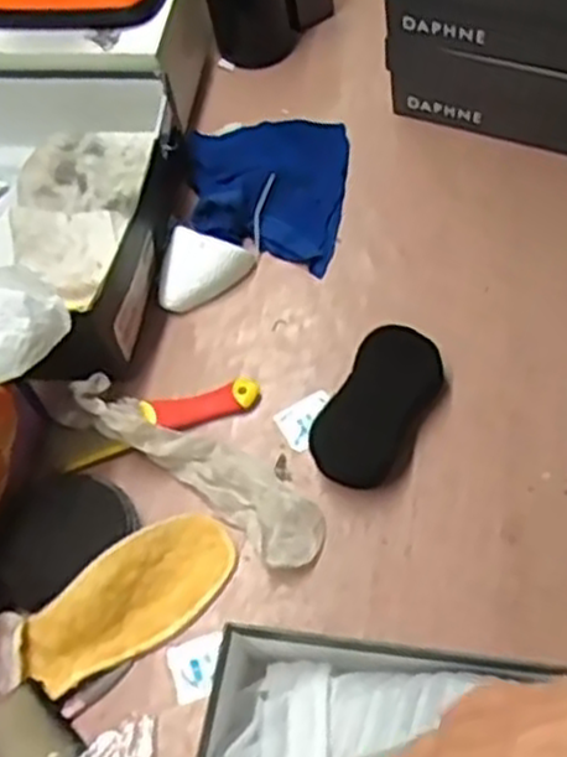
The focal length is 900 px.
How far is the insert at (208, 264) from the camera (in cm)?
74.5
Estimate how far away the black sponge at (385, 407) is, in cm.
66.6
